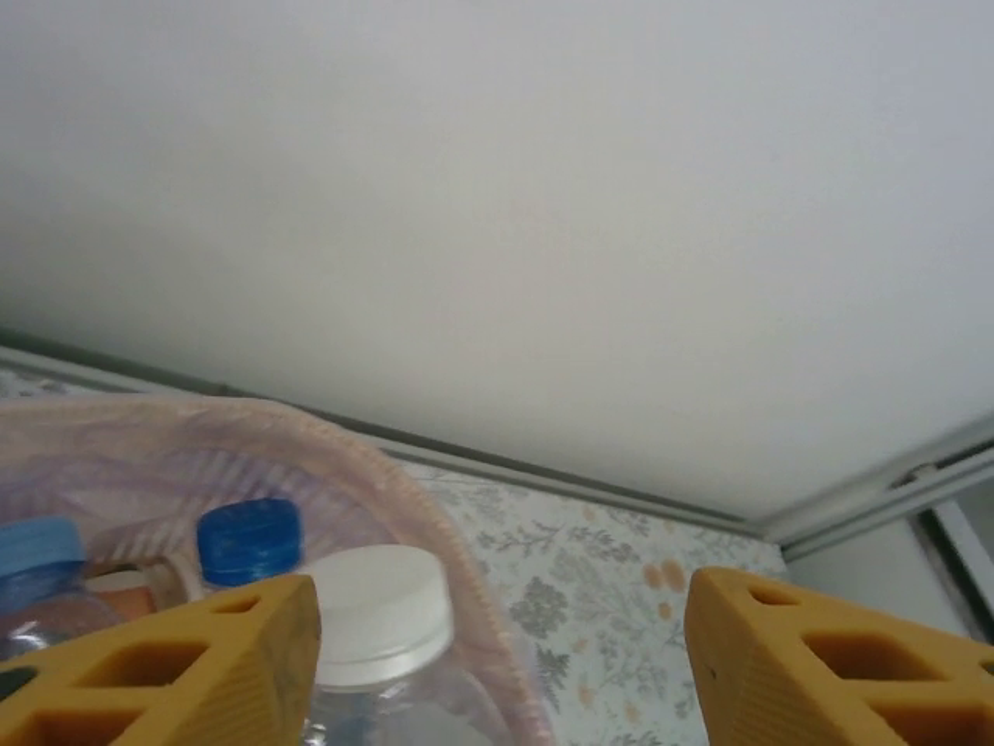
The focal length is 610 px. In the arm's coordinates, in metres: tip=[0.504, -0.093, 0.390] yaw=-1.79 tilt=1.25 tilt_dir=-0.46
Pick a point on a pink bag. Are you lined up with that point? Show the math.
Pink bag: pixel (359, 467)
Spot straight below the gripper: (345, 689)
Error right in the picture ≈ 0.004 m
Error up in the picture ≈ 0.071 m
Picture right, in the arm's axes = (cos(yaw), sin(yaw)) = (cos(-1.79), sin(-1.79)) = (-0.217, -0.976)
Picture up, in the arm's axes = (-sin(yaw), cos(yaw)) = (0.976, -0.217)
Move = error right × picture right + error up × picture up = 0.004 × (-0.217, -0.976) + 0.071 × (0.976, -0.217) = (0.068, -0.019) m
Goal = tip + move = (0.504, -0.093) + (0.068, -0.019) = (0.572, -0.112) m
Distance to move = √(0.068² + (-0.019)²) = 0.071 m
Lined up (within 0.02 m)? 0.071 ≥ 0.02, so no
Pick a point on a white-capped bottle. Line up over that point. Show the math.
White-capped bottle: pixel (375, 616)
Spot straight below the gripper: (345, 689)
Error right in the picture ≈ 0.002 m
Error up in the picture ≈ 0.015 m
Picture right, in the arm's axes = (cos(yaw), sin(yaw)) = (cos(-1.79), sin(-1.79)) = (-0.217, -0.976)
Picture up, in the arm's axes = (-sin(yaw), cos(yaw)) = (0.976, -0.217)
Move = error right × picture right + error up × picture up = 0.002 × (-0.217, -0.976) + 0.015 × (0.976, -0.217) = (0.014, -0.005) m
Goal = tip + move = (0.504, -0.093) + (0.014, -0.005) = (0.518, -0.098) m
Distance to move = √(0.014² + (-0.005)²) = 0.015 m
Lined up to begin with (within 0.02 m)? 0.015 < 0.02, so yes
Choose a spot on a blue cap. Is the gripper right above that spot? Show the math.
Blue cap: pixel (249, 543)
Spot straight below the gripper: (345, 689)
Error right in the picture ≈ -0.018 m
Error up in the picture ≈ 0.049 m
Picture right, in the arm's axes = (cos(yaw), sin(yaw)) = (cos(-1.79), sin(-1.79)) = (-0.217, -0.976)
Picture up, in the arm's axes = (-sin(yaw), cos(yaw)) = (0.976, -0.217)
Move = error right × picture right + error up × picture up = -0.018 × (-0.217, -0.976) + 0.049 × (0.976, -0.217) = (0.052, 0.007) m
Goal = tip + move = (0.504, -0.093) + (0.052, 0.007) = (0.556, -0.086) m
Distance to move = √(0.052² + 0.007²) = 0.052 m
Lined up (within 0.02 m)? 0.052 ≥ 0.02, so no
